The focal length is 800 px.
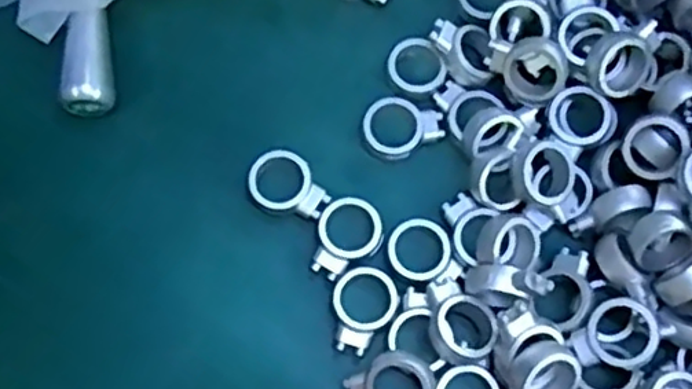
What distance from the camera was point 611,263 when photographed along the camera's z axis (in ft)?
1.018

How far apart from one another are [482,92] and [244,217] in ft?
0.373

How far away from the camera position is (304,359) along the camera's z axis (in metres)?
0.312

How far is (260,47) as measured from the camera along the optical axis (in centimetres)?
35.5

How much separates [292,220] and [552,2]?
0.145 meters

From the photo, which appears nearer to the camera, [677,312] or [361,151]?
[677,312]

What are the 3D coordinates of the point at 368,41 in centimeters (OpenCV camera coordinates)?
(1.0, -6.8, 35.7)

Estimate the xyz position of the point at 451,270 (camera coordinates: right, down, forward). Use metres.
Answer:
(0.043, 0.030, 0.317)

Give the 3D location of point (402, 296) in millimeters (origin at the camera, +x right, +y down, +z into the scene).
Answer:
(23, 41, 318)

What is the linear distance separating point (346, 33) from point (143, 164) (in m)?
0.105

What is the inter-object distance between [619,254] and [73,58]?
23.6cm

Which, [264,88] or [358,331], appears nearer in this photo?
[358,331]

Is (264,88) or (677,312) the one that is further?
(264,88)

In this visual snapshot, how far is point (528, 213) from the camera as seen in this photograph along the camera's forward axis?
324 mm

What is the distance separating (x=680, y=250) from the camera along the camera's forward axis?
30.6cm

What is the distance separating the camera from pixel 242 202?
334 mm

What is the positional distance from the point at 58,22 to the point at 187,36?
0.052 meters

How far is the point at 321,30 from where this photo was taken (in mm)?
358

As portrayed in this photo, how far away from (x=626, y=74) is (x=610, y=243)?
0.240 feet

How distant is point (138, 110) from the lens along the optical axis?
0.347 meters

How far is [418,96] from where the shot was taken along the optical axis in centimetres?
34.5
